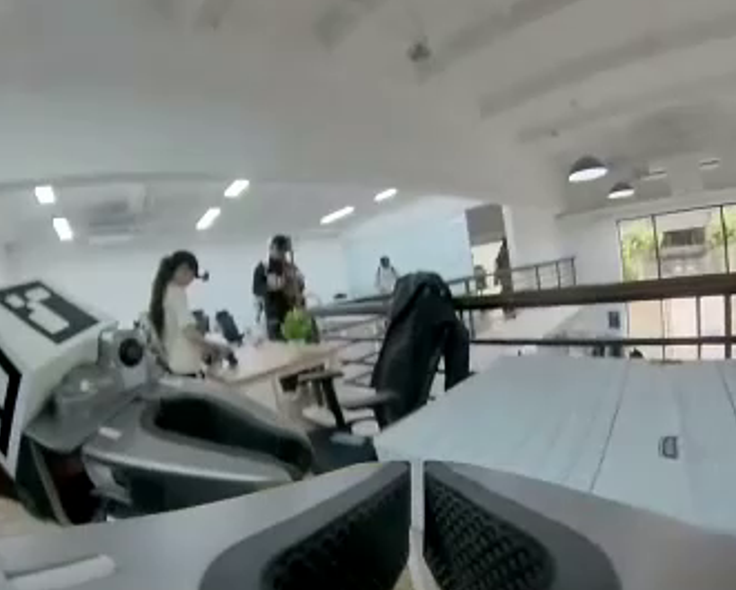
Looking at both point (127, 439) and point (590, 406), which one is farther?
point (590, 406)

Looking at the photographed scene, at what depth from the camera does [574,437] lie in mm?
613

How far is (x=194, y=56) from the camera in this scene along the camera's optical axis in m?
2.249

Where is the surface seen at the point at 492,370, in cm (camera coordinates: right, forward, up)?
(45.2, 116.0, -28.2)

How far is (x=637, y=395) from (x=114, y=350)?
3.313 ft

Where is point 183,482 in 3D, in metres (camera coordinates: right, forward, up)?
(-0.082, 0.129, -0.080)

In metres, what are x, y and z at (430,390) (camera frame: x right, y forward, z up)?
(0.269, 1.438, -0.426)

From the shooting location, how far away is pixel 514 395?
0.909 m

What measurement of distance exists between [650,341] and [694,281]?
0.862 feet

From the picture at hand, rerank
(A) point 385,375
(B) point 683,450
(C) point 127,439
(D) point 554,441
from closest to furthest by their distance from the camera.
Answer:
(C) point 127,439 < (B) point 683,450 < (D) point 554,441 < (A) point 385,375

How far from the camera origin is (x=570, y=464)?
1.743ft

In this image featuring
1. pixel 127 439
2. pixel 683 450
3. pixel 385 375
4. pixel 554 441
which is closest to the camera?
pixel 127 439

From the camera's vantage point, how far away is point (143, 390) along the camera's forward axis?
0.590 feet

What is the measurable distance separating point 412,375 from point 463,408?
50.1 centimetres

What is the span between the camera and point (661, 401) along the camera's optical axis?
0.612 m

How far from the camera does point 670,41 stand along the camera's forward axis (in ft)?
7.063

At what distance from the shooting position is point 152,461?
0.130 metres

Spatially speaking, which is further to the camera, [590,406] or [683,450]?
[590,406]

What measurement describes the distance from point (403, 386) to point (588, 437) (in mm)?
870

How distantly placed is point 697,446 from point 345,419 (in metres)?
1.424

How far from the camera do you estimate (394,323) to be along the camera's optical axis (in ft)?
4.964

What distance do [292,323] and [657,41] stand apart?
4487 millimetres
